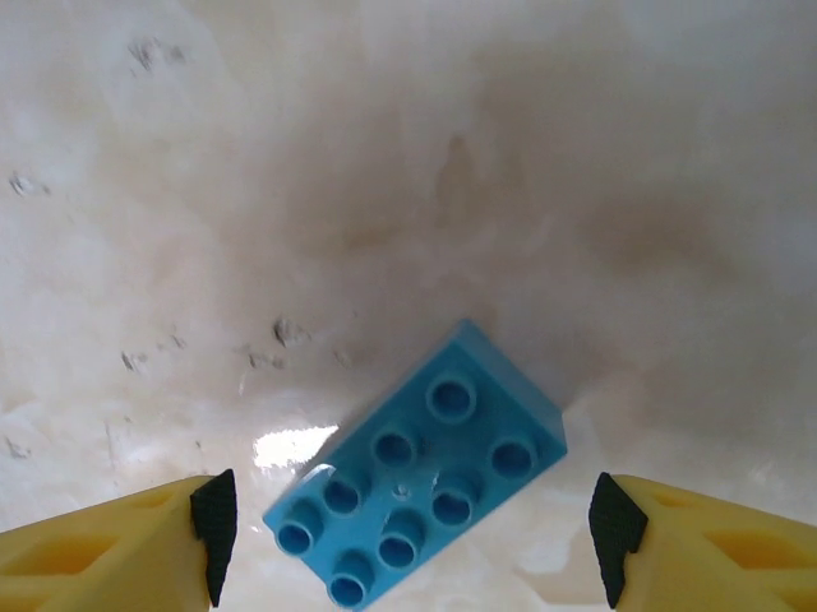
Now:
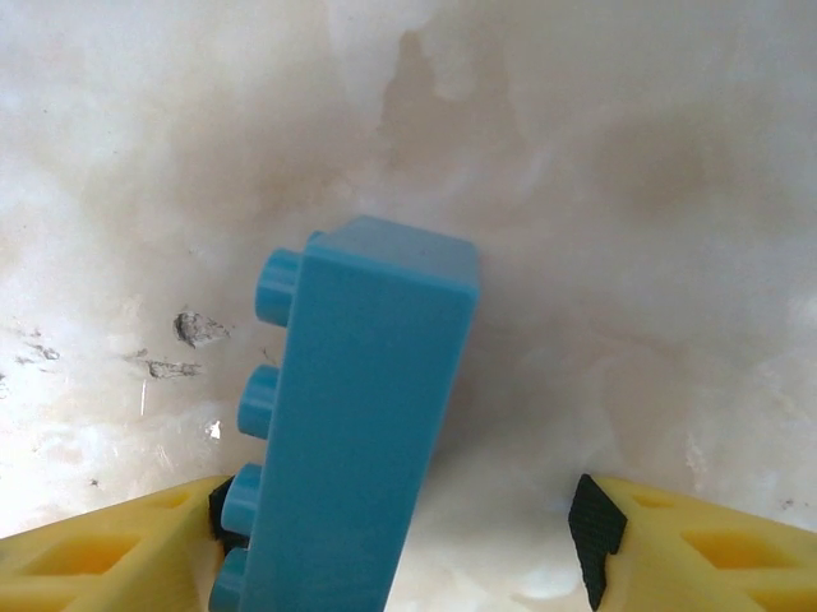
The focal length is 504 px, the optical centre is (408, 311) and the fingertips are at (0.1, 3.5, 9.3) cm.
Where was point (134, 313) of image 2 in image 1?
[245, 317]
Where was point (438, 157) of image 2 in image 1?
[472, 220]
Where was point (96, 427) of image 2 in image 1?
[206, 401]
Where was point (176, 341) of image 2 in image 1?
[272, 340]
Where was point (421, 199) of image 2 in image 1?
[458, 249]
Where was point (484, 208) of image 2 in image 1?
[503, 258]
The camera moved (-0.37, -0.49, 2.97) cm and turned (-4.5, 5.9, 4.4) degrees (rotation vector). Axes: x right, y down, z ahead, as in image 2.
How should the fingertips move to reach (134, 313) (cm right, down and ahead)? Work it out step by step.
In image 1: (245, 317)
Lens distortion: small
With the camera's turn undone = (245, 317) rotated by (4.5, -5.9, -4.4) degrees = (185, 292)
Parallax in x = 185 - 134 = 51 px
Pixels from centre = 185 - 408 = -223 px
Depth = (focal length * move right - pixels from centre * move ahead) / parallax = (504 * (-0.37) - (-223) * 2.97) / 51 = (-186.48 - (-662.31)) / 51 = 475.83 / 51 = 9.3 cm
Right of the camera = (x - centre x) * depth / focal length = (134 - 408) * 9.3 / 504 = -5.1 cm
Down from the camera = (y - centre y) * depth / focal length = (313 - 311) * 9.3 / 504 = 0.0 cm
From the fingertips = (right, down, depth) - fingertips = (-5.1, 0.0, 9.3) - (0.1, 3.5, 9.3) = (-5.2, -3.5, 0.0) cm
Is that point where the fingertips would close? no
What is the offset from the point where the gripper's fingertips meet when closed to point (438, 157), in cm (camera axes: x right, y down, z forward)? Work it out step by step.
In image 1: (472, 220)
Lens distortion: small
With the camera's turn undone = (472, 220) rotated by (4.5, -5.9, -4.4) degrees = (412, 177)
Parallax in x = 412 - 438 = -26 px
Pixels from centre = 412 - 408 = 4 px
Depth = (focal length * move right - pixels from centre * move ahead) / parallax = (504 * (-0.37) - 4 * 2.97) / (-26) = (-186.48 - 11.88) / (-26) = -198.36 / (-26) = 7.6 cm
Right of the camera = (x - centre x) * depth / focal length = (438 - 408) * 7.6 / 504 = 0.5 cm
Down from the camera = (y - centre y) * depth / focal length = (157 - 311) * 7.6 / 504 = -2.3 cm
From the fingertips = (right, down, depth) - fingertips = (0.5, -2.3, 7.6) - (0.1, 3.5, 9.3) = (0.4, -5.8, -1.7) cm
Is that point where the fingertips would close? no
